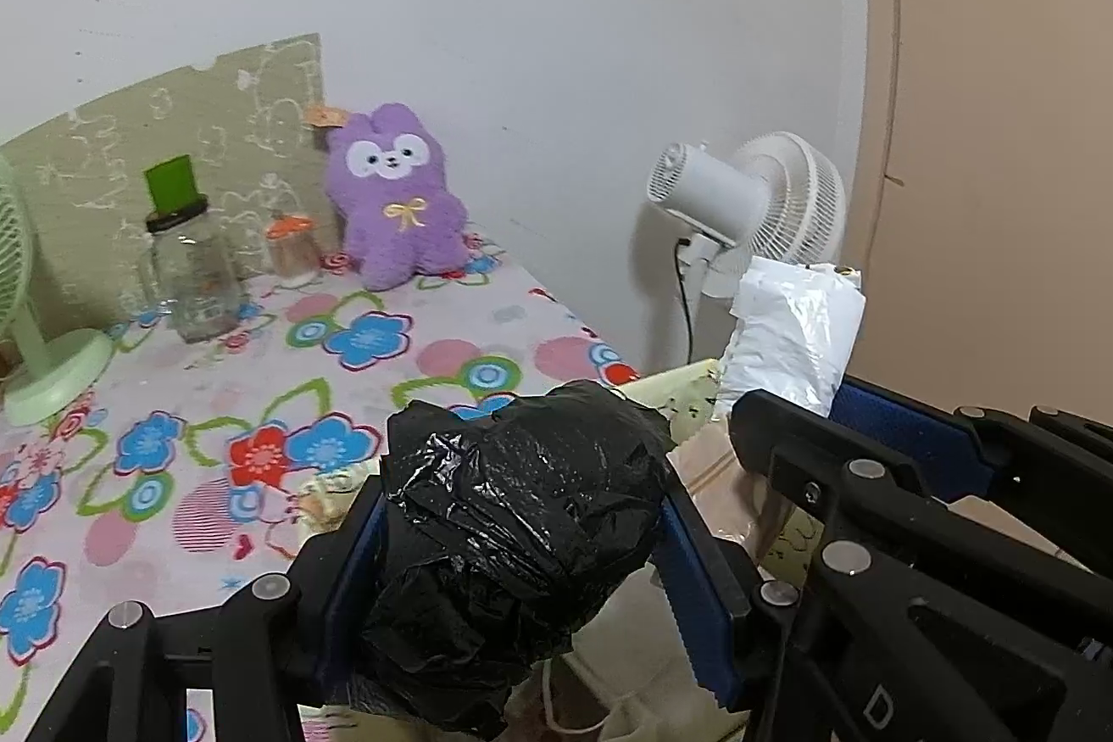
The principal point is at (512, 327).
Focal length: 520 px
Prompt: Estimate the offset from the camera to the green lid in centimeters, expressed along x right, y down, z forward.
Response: [-33.4, -15.9, 40.1]

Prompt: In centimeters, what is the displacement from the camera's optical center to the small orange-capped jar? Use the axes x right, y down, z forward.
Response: [-25.3, -11.4, 53.2]

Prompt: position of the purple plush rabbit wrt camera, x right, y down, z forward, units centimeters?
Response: [-12.7, -15.6, 51.7]

